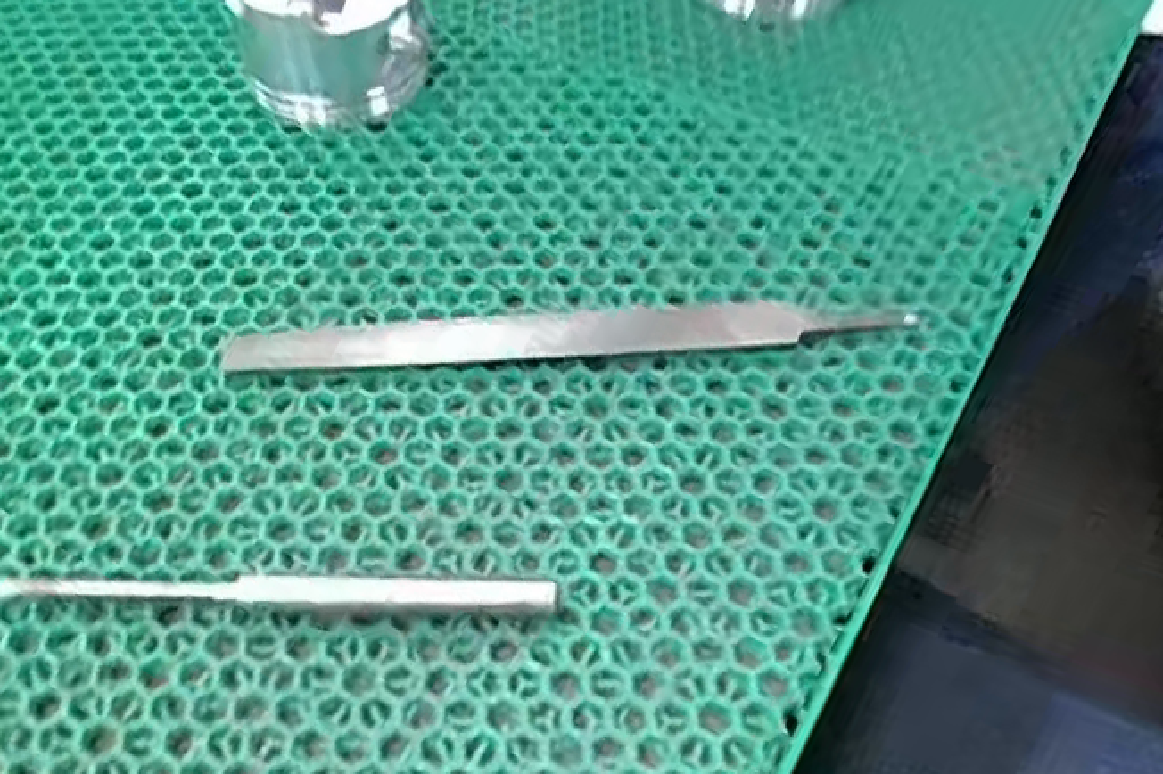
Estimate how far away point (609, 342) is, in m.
0.372
